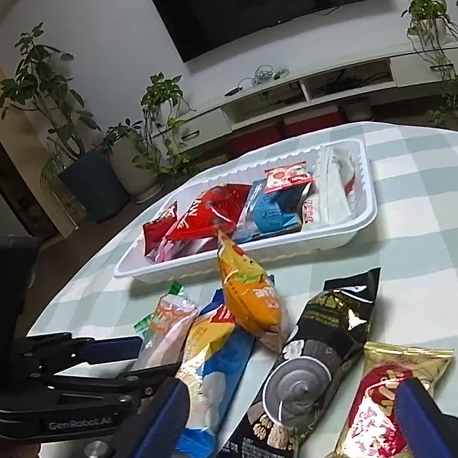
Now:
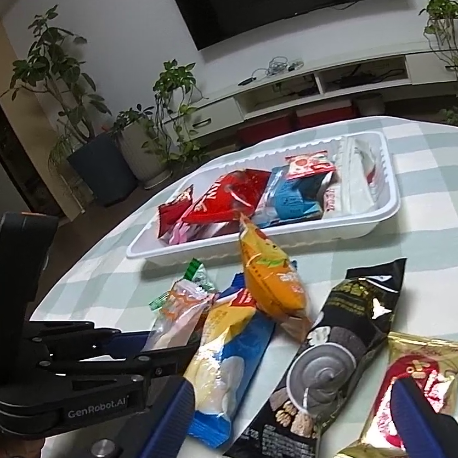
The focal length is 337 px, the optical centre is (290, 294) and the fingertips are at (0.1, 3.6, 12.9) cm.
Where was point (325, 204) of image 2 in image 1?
[304, 216]
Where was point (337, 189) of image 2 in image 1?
[314, 200]
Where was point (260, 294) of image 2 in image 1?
[237, 310]
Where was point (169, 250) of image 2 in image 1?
[155, 268]
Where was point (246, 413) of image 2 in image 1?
[228, 426]
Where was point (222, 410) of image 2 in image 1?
[205, 424]
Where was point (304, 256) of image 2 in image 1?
[284, 269]
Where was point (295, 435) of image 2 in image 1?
[271, 447]
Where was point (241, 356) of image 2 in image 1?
[222, 371]
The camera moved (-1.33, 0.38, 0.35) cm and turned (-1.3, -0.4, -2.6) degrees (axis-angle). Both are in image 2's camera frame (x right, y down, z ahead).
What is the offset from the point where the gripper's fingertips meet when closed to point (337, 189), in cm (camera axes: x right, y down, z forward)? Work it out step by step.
In image 1: (314, 200)
Lens distortion: small
With the camera's turn undone = (314, 200) rotated by (1.3, 0.4, 2.6) degrees = (321, 193)
Shift in x = 321 - 337 = -16 px
Pixels from centre = 321 - 290 = 31 px
Depth = (focal length × move right - pixels from centre × move ahead) / shift = (337 × (-1.33) - 31 × 0.35) / (-16) = (-448.21 - 10.85) / (-16) = -459.06 / (-16) = 28.7 cm
Right of the camera ≈ 4.2 cm
Down from the camera ≈ -9.3 cm
Offset = (right, down, depth) - fingertips = (4.2, -9.3, 28.7) - (0.1, 3.6, 12.9) = (4.1, -12.9, 15.8) cm
Between the fingers? no
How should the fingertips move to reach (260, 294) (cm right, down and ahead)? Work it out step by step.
In image 1: (237, 310)
Lens distortion: small
With the camera's turn undone = (237, 310) rotated by (1.3, 0.4, 2.6) degrees = (239, 300)
Shift in x = 239 - 260 = -21 px
Pixels from centre = 239 - 290 = -51 px
Depth = (focal length × move right - pixels from centre × move ahead) / shift = (337 × (-1.33) - (-51) × 0.35) / (-21) = (-448.21 - (-17.85)) / (-21) = -430.36 / (-21) = 20.5 cm
Right of the camera = (x - centre x) × depth / focal length = (260 - 290) × 20.5 / 337 = -1.8 cm
Down from the camera = (y - centre y) × depth / focal length = (294 - 294) × 20.5 / 337 = 0.0 cm
Offset = (right, down, depth) - fingertips = (-1.8, 0.0, 20.5) - (0.1, 3.6, 12.9) = (-1.9, -3.6, 7.6) cm
Between the fingers? no
